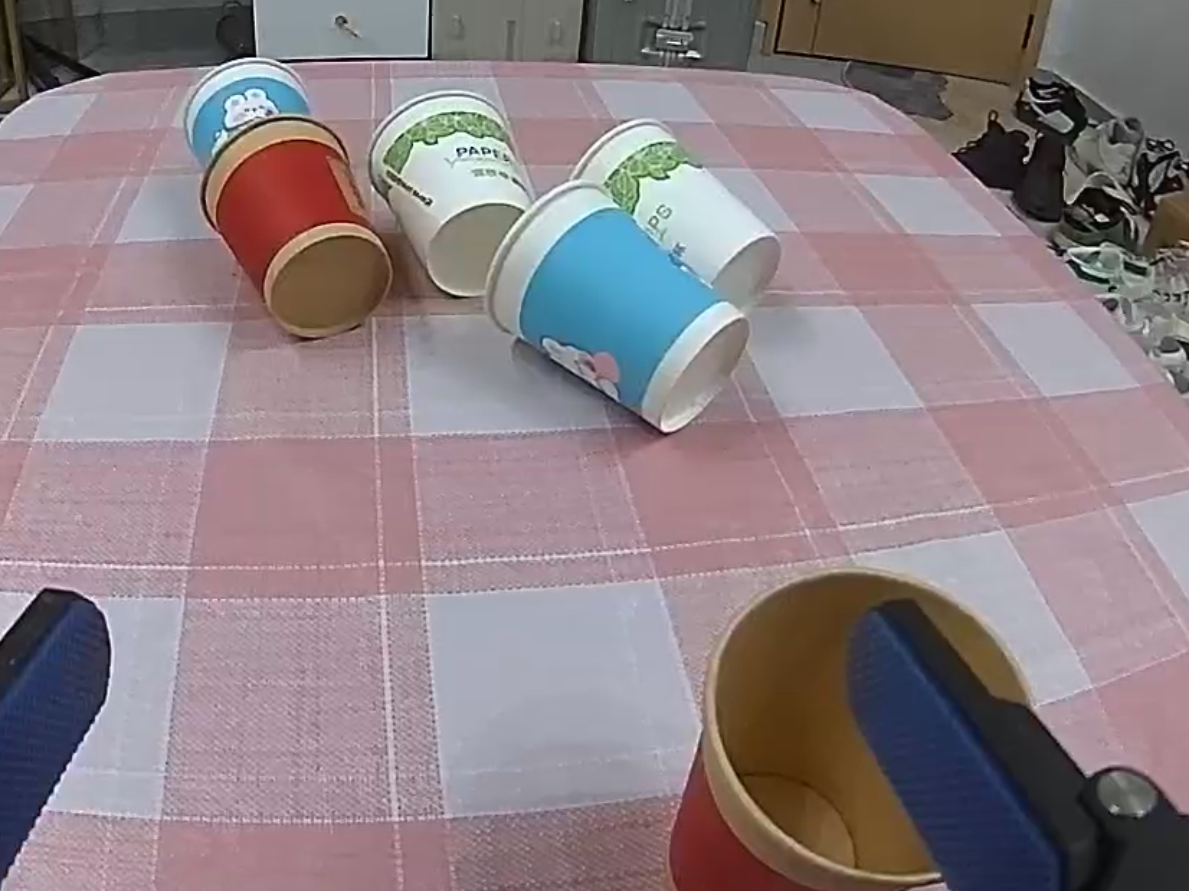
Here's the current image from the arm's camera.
Of the red cup @ [278, 190] and the blue cup @ [582, 281], how many sit further right in the photo than the blue cup @ [582, 281]: one or none?
none
Poking the red cup @ [278, 190] so it moves toward the image's vertical centre line: left or right side?
left
